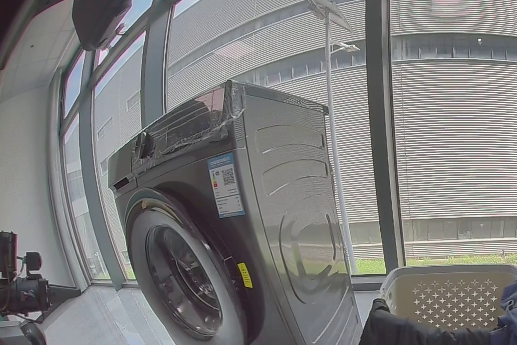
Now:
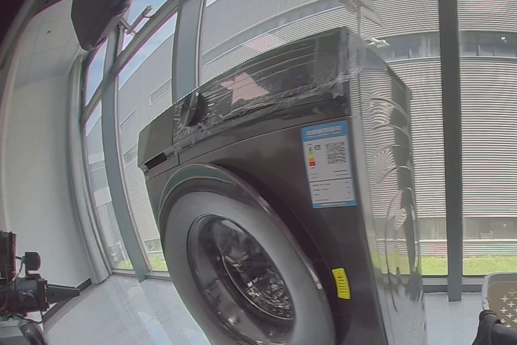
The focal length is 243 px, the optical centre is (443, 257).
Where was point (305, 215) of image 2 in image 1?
[217, 224]
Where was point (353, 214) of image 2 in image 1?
[244, 221]
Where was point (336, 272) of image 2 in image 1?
[240, 266]
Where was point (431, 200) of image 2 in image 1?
[369, 203]
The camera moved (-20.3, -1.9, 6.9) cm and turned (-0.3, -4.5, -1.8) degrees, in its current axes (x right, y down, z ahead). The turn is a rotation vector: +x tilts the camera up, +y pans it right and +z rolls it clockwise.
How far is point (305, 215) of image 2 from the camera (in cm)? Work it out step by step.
In image 1: (217, 224)
Lens distortion: too large to triangulate
Estimated depth ~ 31.6 cm
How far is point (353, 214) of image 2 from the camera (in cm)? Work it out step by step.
In image 1: (244, 221)
Lens distortion: too large to triangulate
Estimated depth ~ 31.2 cm
